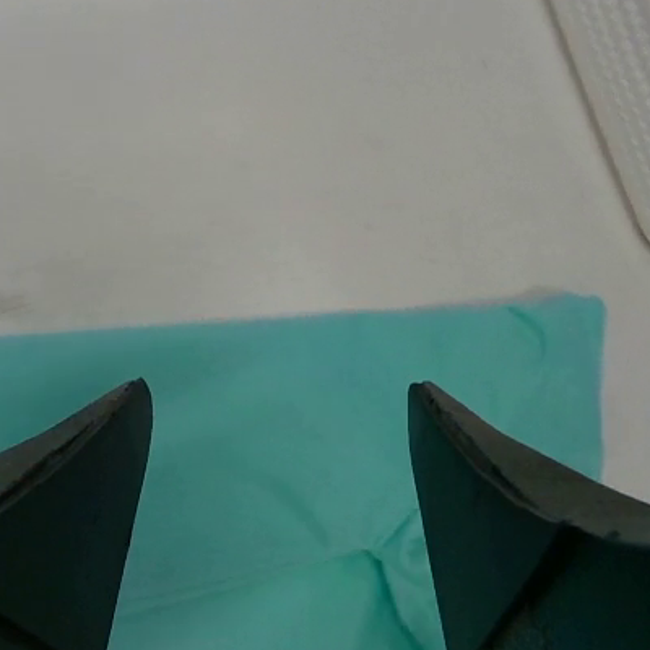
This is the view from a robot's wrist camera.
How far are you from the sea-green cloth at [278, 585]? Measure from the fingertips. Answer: 194 millimetres.
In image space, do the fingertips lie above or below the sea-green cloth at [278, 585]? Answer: Above.
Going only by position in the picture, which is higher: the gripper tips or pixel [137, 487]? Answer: The gripper tips.
